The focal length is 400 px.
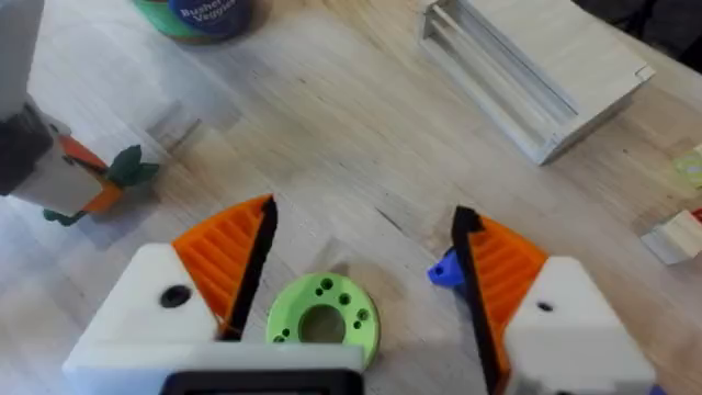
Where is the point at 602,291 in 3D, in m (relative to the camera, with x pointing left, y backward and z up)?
(-0.203, -0.330, -0.082)

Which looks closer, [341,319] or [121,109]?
[341,319]

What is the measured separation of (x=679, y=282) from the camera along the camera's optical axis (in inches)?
12.92

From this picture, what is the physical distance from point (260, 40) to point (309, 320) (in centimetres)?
30.3

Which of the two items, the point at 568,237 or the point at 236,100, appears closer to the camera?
the point at 568,237

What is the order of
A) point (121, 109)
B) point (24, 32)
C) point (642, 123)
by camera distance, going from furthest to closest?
1. point (121, 109)
2. point (642, 123)
3. point (24, 32)

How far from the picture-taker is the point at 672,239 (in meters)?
0.312

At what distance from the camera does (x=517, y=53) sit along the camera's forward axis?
0.361 metres

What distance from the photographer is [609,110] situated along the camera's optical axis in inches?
13.81

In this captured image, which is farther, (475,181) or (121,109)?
(121,109)

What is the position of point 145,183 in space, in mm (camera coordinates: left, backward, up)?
(204, -388, 7)

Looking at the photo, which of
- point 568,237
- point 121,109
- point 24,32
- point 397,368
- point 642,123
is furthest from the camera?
point 121,109

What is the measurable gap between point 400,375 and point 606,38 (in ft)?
1.110

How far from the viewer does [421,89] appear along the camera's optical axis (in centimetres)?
40.8

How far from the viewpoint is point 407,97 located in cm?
40.5

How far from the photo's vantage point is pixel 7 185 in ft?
0.872

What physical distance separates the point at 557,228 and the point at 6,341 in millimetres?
485

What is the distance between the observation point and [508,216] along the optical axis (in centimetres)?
35.6

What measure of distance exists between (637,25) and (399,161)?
4.266 ft

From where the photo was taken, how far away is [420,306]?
0.334 meters

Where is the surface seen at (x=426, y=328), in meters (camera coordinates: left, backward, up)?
(-0.057, -0.327, -0.112)

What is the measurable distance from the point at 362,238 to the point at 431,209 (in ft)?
0.223

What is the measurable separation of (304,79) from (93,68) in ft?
0.773
